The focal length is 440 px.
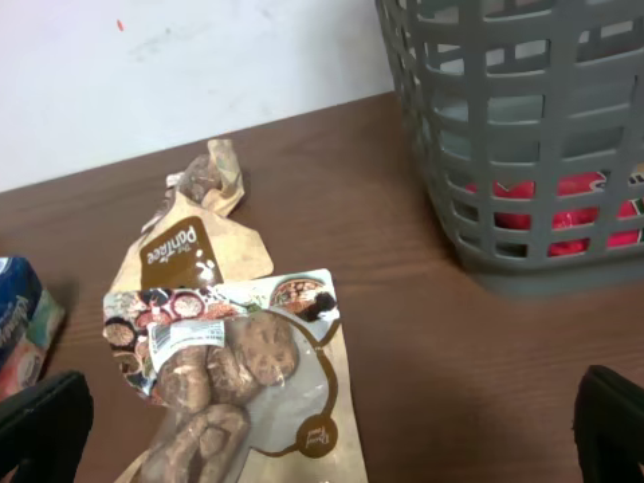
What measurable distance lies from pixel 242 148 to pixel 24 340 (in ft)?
1.129

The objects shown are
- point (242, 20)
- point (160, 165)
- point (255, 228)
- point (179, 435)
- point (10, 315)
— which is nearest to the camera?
point (179, 435)

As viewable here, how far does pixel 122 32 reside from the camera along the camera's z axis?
1.746 feet

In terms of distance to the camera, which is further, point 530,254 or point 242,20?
point 242,20

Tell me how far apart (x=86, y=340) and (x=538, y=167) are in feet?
1.160

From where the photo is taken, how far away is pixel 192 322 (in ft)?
0.878

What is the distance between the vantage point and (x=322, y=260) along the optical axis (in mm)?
368

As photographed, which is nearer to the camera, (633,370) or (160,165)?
(633,370)

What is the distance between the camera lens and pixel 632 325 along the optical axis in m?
0.265

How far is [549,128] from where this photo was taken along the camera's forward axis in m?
0.193

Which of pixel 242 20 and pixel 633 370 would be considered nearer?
pixel 633 370

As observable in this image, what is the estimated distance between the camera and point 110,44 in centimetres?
54.0

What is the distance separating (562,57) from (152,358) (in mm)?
254

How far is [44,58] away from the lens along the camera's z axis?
54.3cm

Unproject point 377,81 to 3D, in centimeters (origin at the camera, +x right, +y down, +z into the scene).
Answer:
(7.4, -21.7, 59.4)

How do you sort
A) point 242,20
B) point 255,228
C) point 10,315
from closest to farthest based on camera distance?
point 10,315 < point 255,228 < point 242,20

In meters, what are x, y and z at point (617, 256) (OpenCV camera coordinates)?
(0.177, 0.009, 0.269)

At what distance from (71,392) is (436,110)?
0.616 ft

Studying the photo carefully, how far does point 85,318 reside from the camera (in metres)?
0.376

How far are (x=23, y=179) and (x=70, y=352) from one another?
0.433 m

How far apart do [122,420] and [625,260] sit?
1.115 ft

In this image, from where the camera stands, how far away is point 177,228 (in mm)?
366

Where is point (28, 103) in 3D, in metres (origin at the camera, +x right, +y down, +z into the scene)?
(-0.406, -0.191, 0.576)
